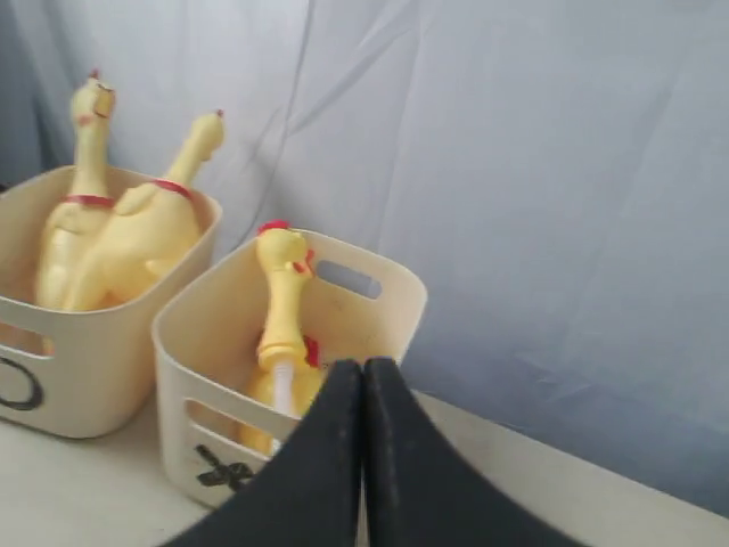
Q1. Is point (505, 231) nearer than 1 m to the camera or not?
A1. Yes.

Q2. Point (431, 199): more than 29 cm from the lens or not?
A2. Yes.

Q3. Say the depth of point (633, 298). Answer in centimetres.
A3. 62.7

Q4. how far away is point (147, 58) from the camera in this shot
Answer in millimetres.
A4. 761

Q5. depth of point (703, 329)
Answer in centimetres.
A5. 61.1

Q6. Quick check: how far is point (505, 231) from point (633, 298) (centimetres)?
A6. 15.6

